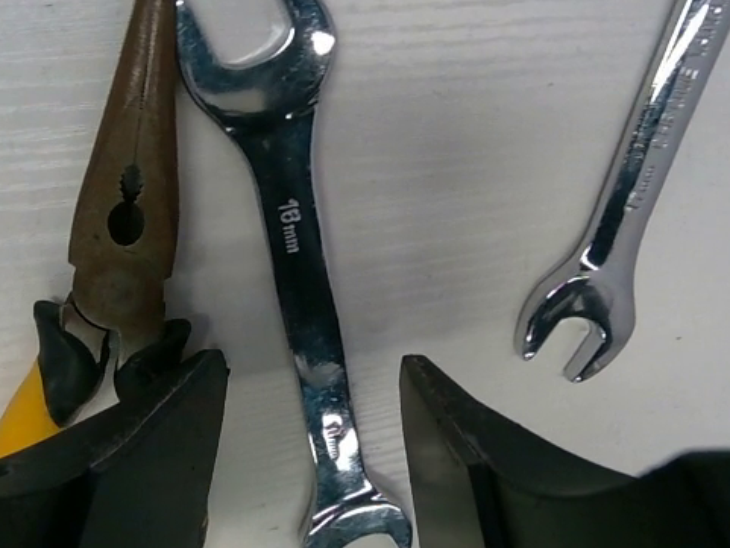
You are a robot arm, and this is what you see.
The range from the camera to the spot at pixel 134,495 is 8.3 cm.
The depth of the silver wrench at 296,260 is 14.0 cm.
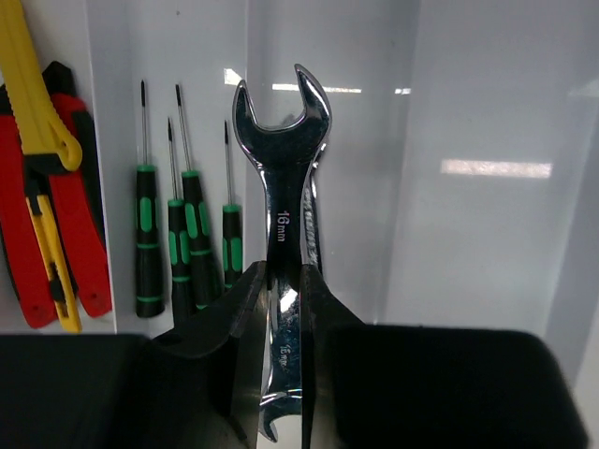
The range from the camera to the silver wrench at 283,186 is 13.3 cm.
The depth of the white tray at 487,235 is 20.7 cm.
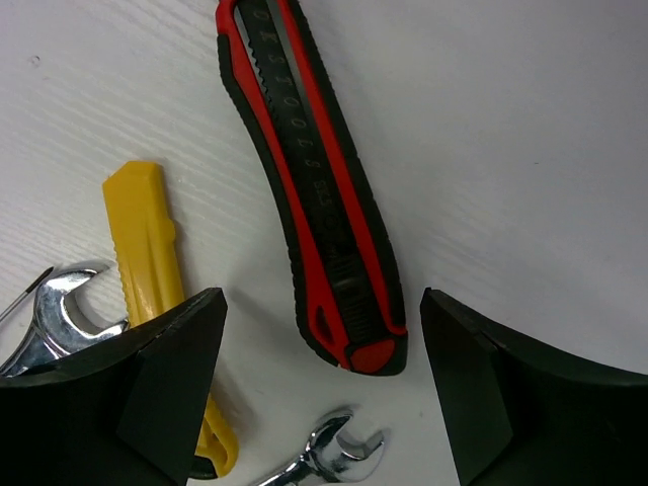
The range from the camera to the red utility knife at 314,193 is 13.4 cm.
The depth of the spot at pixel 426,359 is 16.1 cm.
